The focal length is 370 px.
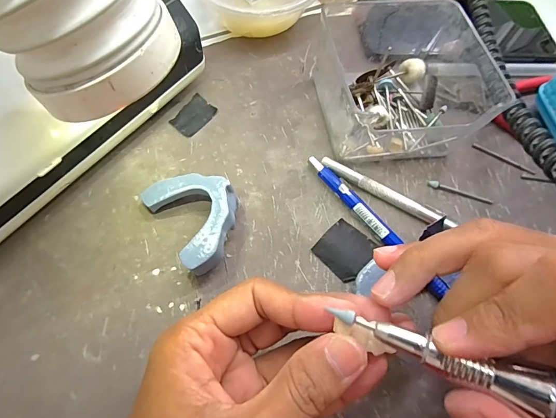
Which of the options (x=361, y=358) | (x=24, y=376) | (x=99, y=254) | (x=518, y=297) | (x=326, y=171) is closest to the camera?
(x=518, y=297)

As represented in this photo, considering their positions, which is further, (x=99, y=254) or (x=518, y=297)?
(x=99, y=254)

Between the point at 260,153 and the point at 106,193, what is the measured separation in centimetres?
10.6

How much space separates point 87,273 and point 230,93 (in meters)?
0.16

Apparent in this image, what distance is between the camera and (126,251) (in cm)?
22.0

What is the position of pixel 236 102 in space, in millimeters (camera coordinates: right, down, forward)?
(-32, -82, 276)

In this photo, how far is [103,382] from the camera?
19.2 cm

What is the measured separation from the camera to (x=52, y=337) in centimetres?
19.6

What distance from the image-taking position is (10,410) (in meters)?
0.18

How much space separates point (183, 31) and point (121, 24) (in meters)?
0.12

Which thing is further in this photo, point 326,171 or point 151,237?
point 326,171

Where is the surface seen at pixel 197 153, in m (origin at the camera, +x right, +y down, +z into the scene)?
(-0.056, -0.039, 0.254)

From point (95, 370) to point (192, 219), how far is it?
0.10 metres

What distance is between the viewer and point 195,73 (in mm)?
252

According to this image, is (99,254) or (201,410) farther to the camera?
(99,254)

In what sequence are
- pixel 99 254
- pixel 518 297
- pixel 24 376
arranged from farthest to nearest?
1. pixel 99 254
2. pixel 24 376
3. pixel 518 297

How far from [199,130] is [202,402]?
0.578 feet

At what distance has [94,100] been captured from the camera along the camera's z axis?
12.6cm

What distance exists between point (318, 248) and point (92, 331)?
0.14 metres

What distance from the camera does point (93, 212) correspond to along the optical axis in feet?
0.75

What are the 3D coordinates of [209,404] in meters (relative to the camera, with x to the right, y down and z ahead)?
(-0.026, 0.072, 0.145)

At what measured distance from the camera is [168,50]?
135 millimetres

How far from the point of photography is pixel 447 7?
0.26 metres
